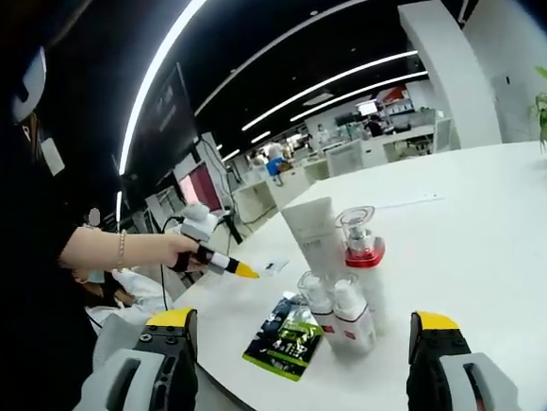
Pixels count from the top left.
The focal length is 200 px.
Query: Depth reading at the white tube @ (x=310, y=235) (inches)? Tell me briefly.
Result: The white tube @ (x=310, y=235) lies at roughly 8.3 inches from the camera.
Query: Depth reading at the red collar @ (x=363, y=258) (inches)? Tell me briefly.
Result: The red collar @ (x=363, y=258) lies at roughly 6.7 inches from the camera.
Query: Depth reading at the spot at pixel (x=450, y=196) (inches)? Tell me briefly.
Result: The spot at pixel (x=450, y=196) lies at roughly 14.9 inches from the camera.
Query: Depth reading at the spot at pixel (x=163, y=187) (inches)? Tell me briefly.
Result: The spot at pixel (x=163, y=187) lies at roughly 176.0 inches from the camera.
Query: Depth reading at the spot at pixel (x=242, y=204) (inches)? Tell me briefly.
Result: The spot at pixel (x=242, y=204) lies at roughly 159.4 inches from the camera.
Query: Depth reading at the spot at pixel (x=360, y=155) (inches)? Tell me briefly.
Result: The spot at pixel (x=360, y=155) lies at roughly 76.3 inches from the camera.
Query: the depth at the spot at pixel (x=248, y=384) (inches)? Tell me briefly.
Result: From the viewpoint of this photo, the spot at pixel (x=248, y=384) is 7.7 inches away.
